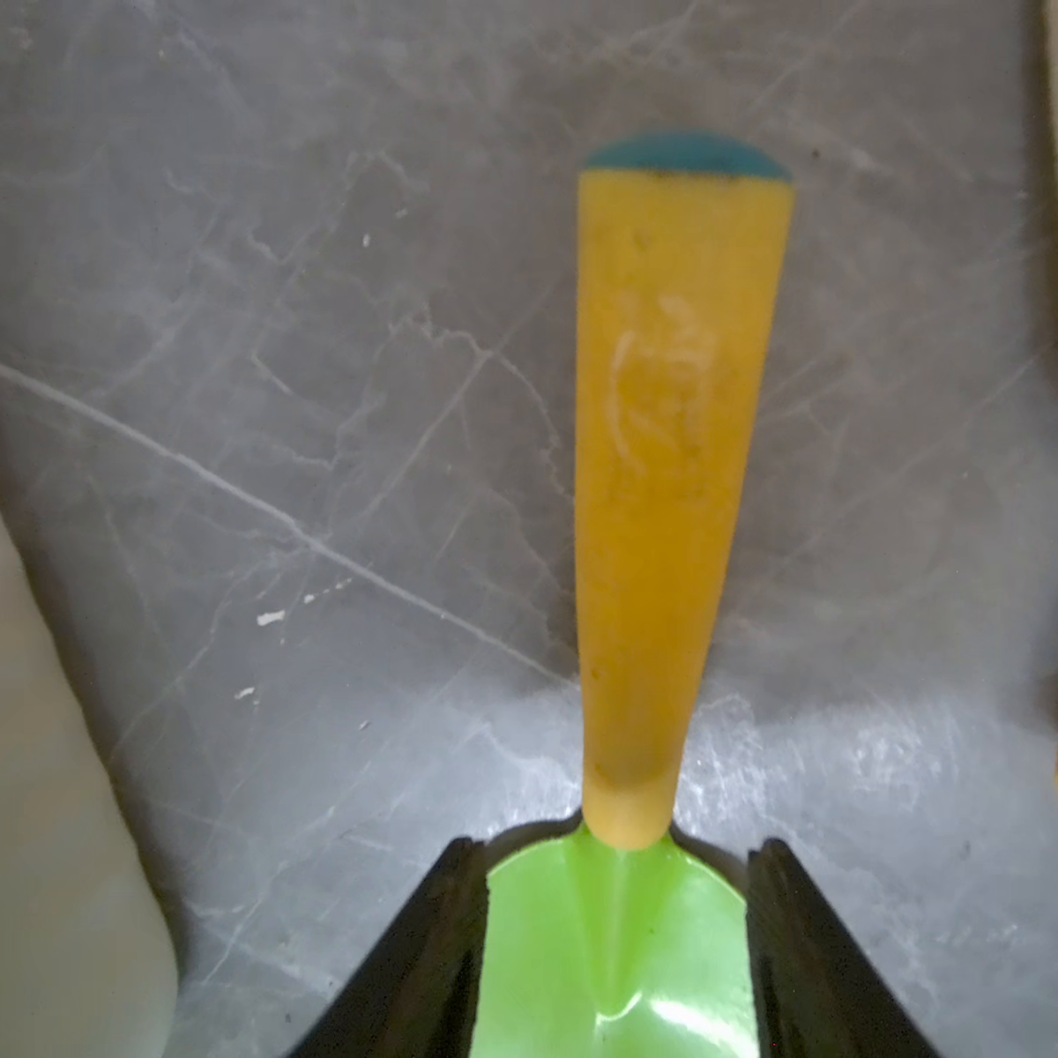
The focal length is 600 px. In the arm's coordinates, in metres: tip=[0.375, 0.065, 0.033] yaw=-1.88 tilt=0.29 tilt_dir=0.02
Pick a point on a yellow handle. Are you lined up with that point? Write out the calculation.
Yellow handle: at (661, 431)
Going straight down, the gripper lands at: (613, 824)
Error right in the image ≈ 0.007 m
Error up in the image ≈ 0.065 m
Image right, in the arm's axes = (cos(yaw), sin(yaw)) = (cos(-1.88), sin(-1.88)) = (-0.304, -0.953)
Image up, in the arm's axes = (-sin(yaw), cos(yaw)) = (0.953, -0.304)
Move = error right * image right + error up * image up = 0.007 * (-0.304, -0.953) + 0.065 * (0.953, -0.304) = (0.060, -0.026) m
New position = tip + move = (0.375, 0.065) + (0.060, -0.026) = (0.435, 0.039) m
Distance to move = sqrt(0.060^2 + (-0.026)^2) = 0.065 m
Lined up (within 0.02 m)? 0.065 >= 0.02, so no
